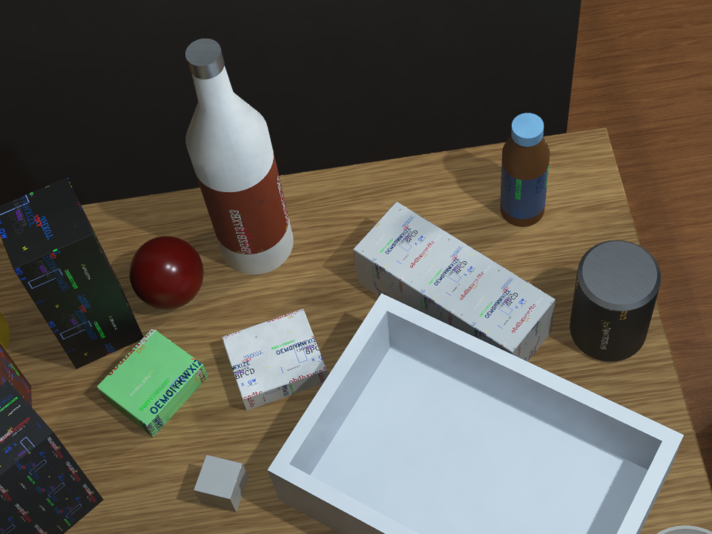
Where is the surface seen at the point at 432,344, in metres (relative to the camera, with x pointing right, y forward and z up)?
(0.072, 1.136, -0.072)

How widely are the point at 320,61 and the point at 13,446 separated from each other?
2.053ft

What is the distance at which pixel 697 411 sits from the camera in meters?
2.093

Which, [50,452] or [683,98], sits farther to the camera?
[683,98]

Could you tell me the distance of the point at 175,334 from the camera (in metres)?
1.221

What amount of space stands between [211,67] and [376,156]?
606 mm

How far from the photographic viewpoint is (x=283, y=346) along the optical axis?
3.852 feet

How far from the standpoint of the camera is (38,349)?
4.020 feet

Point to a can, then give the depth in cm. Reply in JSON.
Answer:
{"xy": [614, 300], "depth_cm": 107.7}

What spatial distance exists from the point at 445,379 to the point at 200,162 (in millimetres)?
312

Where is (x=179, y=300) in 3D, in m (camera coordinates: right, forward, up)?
(-0.173, 1.196, -0.032)

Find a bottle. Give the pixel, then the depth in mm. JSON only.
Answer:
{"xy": [524, 172], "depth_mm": 1171}

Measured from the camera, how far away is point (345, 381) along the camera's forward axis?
1108mm

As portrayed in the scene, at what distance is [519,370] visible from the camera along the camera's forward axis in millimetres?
1088

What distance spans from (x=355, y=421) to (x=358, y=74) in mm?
481

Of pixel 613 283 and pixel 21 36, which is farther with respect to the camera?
pixel 21 36

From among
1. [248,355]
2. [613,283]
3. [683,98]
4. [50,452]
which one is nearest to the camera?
[50,452]

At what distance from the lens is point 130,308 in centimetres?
124.0

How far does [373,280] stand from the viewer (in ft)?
3.946
